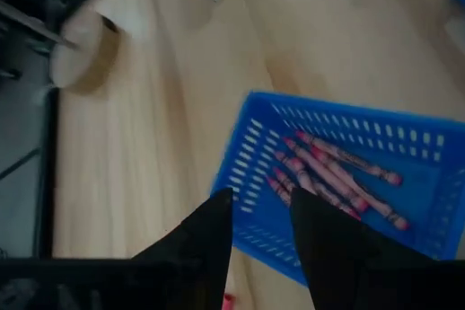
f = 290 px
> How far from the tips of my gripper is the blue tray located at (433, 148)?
about 13.2 cm
